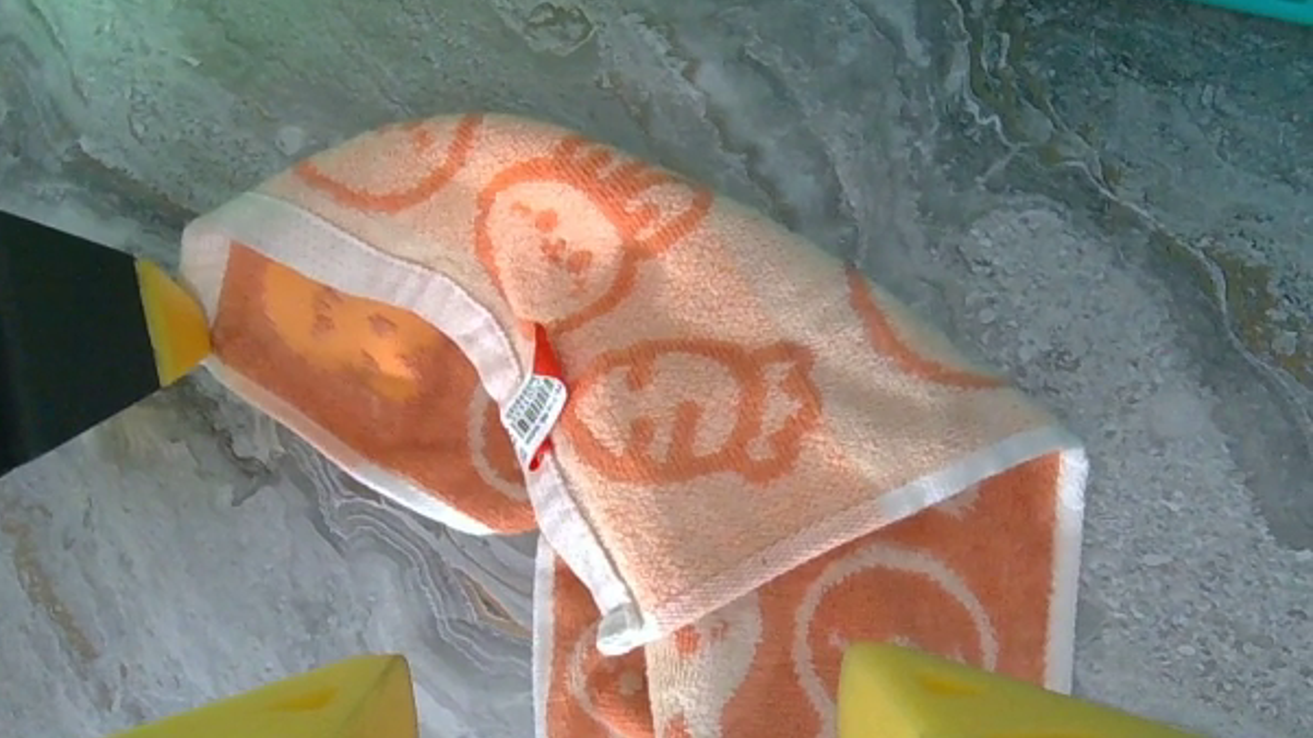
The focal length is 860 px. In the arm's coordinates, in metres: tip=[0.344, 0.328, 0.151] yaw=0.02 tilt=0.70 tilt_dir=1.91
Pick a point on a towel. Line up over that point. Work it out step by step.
Towel: pixel (514, 322)
Going straight down, the gripper lands at: (745, 617)
Offset right in the picture ≈ -0.058 m
Offset up in the picture ≈ 0.075 m
Picture right, in the arm's axes = (cos(yaw), sin(yaw)) = (cos(0.02), sin(0.02)) = (1.000, 0.020)
Picture up, in the arm's axes = (-sin(yaw), cos(yaw)) = (-0.020, 1.000)
Move = offset right · picture right + offset up · picture up = -0.058 · (1.000, 0.020) + 0.075 · (-0.020, 1.000) = (-0.060, 0.074) m
Target = tip + move = (0.344, 0.328) + (-0.060, 0.074) = (0.284, 0.402) m
Length of the move = √((-0.060)² + 0.074²) = 0.095 m
Lined up already (within 0.02 m)? 0.095 ≥ 0.02, so no
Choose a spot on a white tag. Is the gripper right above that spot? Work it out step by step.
White tag: pixel (534, 411)
Going straight down, the gripper lands at: (745, 617)
Offset right in the picture ≈ -0.050 m
Offset up in the picture ≈ 0.050 m
Picture right, in the arm's axes = (cos(yaw), sin(yaw)) = (cos(0.02), sin(0.02)) = (1.000, 0.020)
Picture up, in the arm's axes = (-sin(yaw), cos(yaw)) = (-0.020, 1.000)
Move = offset right · picture right + offset up · picture up = -0.050 · (1.000, 0.020) + 0.050 · (-0.020, 1.000) = (-0.051, 0.049) m
Target = tip + move = (0.344, 0.328) + (-0.051, 0.049) = (0.293, 0.377) m
Length of the move = √((-0.051)² + 0.049²) = 0.071 m
Lined up (within 0.02 m)? 0.071 ≥ 0.02, so no
